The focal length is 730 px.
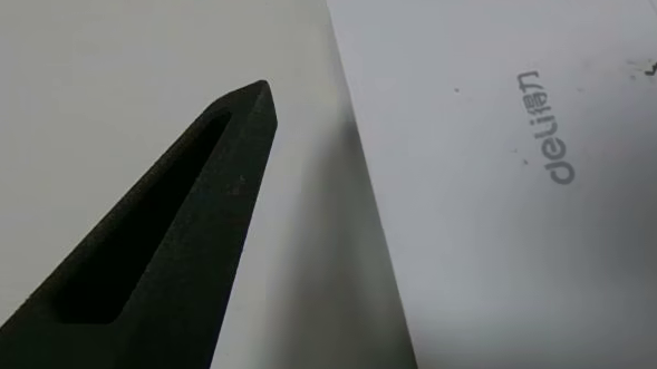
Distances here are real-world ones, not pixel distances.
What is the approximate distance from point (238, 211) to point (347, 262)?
5.8cm

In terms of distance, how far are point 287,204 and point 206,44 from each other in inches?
2.08

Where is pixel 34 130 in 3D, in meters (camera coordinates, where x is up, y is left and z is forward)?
(0.013, 0.069, 0.194)

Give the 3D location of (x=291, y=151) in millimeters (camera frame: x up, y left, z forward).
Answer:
(8, 8, 185)

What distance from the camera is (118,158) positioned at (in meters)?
0.19

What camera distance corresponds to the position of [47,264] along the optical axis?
17.8 cm

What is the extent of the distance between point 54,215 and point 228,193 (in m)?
0.09

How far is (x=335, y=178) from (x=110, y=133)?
5.6 cm

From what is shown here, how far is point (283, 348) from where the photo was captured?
0.16 m

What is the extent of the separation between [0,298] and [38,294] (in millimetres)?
93

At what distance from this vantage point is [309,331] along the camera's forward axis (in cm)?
16.5

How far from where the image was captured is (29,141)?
192 mm

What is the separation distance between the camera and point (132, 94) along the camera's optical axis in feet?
0.64

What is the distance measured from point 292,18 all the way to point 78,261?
0.12 m

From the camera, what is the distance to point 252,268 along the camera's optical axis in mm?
173

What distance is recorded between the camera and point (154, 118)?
19.3 centimetres

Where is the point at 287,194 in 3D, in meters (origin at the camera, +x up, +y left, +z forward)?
(-0.002, 0.009, 0.180)

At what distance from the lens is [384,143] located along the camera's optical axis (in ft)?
0.43
